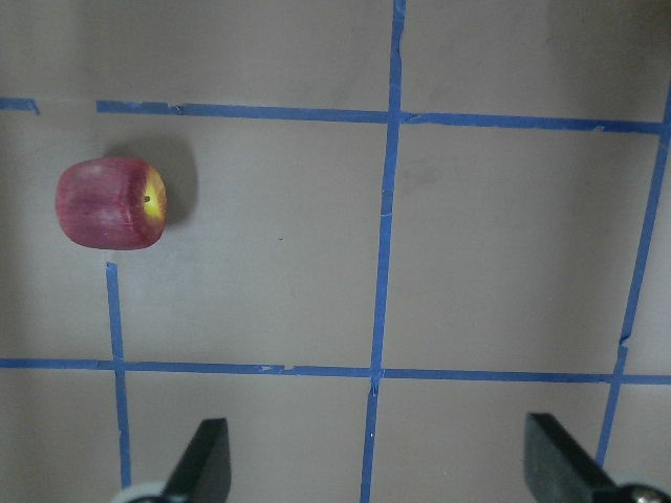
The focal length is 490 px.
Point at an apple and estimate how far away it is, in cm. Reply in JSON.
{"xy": [110, 198], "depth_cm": 35.7}
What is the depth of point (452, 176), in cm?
42.5
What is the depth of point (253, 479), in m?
0.50
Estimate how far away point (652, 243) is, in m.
0.44
